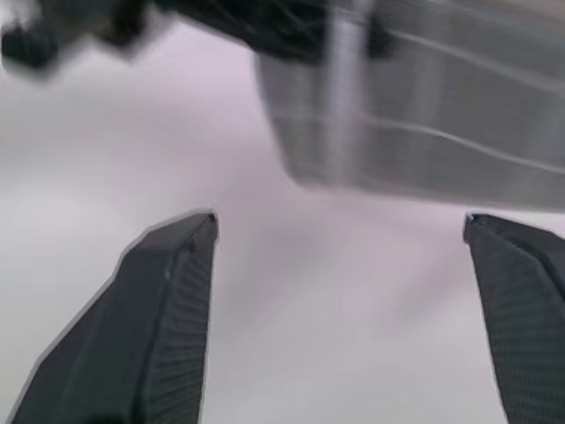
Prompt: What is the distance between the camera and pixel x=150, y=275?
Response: roughly 2.9 inches

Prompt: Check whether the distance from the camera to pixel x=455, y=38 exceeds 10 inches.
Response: no

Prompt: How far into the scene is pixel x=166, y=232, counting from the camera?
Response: roughly 3.4 inches

